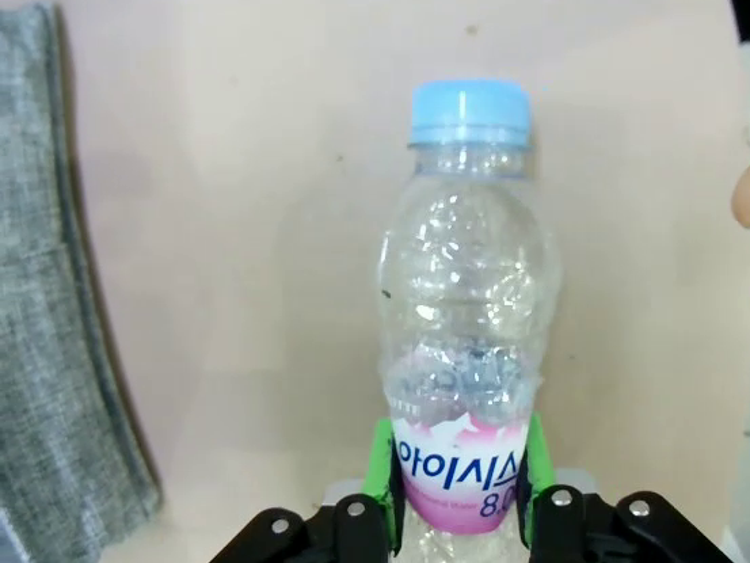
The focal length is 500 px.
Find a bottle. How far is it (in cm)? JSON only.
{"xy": [468, 257], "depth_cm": 10.6}
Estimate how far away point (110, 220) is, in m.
0.18
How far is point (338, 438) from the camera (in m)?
0.19
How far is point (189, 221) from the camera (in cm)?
17.4
